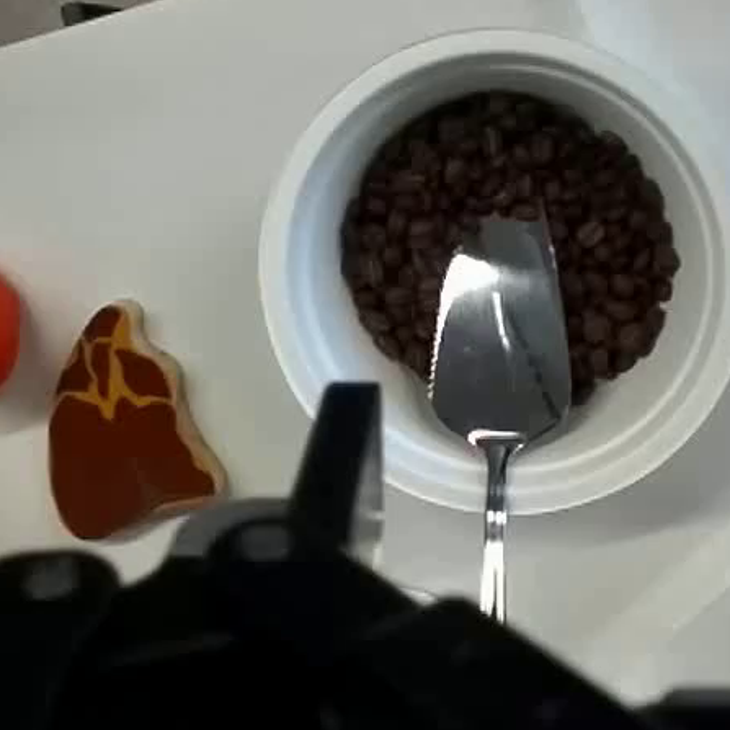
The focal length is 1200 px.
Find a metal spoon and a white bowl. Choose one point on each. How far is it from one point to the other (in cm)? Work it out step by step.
Metal spoon: at (503, 374), depth ≈ 40.2 cm
White bowl: at (640, 415), depth ≈ 39.0 cm
Gap in the image plane ≈ 4.6 cm
Depth gap = 40.2 − 39.0 = 1.2 cm
Distance = √(gap in the image plane² + depth gap²) = √(4.6² + 1.2²) = 4.8 cm
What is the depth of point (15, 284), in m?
0.46
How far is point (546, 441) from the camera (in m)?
0.41
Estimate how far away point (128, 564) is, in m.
0.47
